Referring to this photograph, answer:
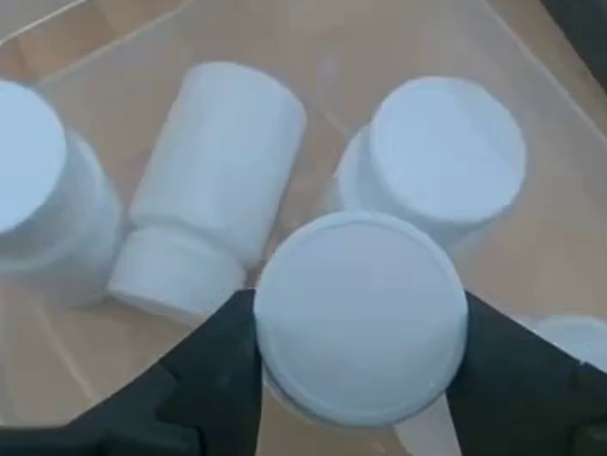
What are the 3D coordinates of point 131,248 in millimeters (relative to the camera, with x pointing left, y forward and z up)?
(46, 146, -5)

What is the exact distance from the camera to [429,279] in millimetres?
93

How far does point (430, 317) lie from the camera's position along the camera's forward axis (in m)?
0.091

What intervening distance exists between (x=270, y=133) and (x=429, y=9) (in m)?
0.107

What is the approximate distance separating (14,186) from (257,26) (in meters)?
0.130

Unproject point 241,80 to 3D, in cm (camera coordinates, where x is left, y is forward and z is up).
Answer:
(1.8, 16.1, 4.2)

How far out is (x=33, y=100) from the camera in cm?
11.8

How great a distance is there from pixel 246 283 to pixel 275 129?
0.148ft

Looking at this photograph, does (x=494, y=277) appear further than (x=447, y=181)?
Yes

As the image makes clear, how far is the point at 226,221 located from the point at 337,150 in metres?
0.068

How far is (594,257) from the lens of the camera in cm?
20.5

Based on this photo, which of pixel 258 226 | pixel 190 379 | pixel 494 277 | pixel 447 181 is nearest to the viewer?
pixel 190 379

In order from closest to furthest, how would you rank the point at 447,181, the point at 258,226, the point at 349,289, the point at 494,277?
1. the point at 349,289
2. the point at 447,181
3. the point at 258,226
4. the point at 494,277

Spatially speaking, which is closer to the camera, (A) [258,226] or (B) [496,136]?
(B) [496,136]

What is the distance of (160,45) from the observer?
0.206 m

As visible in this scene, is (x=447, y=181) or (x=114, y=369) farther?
(x=114, y=369)

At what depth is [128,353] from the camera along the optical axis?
0.574 ft

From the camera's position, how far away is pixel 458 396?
89 millimetres

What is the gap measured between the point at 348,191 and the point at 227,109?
4.5 centimetres

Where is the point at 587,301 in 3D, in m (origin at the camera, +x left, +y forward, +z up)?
(-0.101, 0.200, -0.026)

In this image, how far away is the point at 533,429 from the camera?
2.66 inches

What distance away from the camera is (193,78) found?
0.528 ft

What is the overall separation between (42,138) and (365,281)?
0.244 feet
